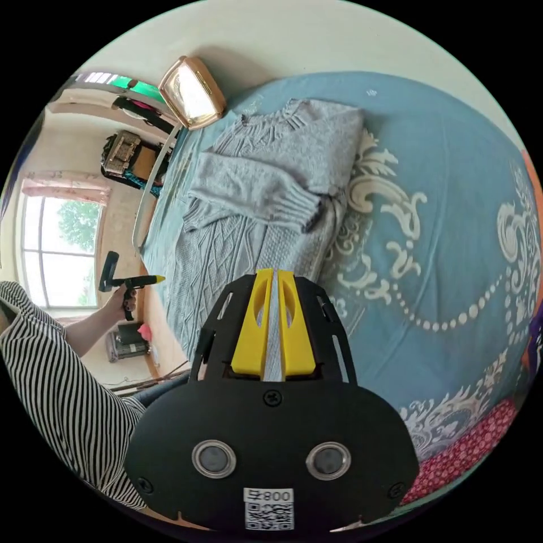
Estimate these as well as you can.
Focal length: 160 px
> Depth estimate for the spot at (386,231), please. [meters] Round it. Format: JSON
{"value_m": 0.22}
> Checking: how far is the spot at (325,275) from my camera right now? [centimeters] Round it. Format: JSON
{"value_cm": 28}
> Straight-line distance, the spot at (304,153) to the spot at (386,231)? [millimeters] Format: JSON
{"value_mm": 232}
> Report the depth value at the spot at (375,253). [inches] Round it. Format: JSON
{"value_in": 9}
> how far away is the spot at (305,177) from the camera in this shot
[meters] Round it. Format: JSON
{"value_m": 0.28}
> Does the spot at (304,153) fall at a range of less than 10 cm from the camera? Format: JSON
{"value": false}
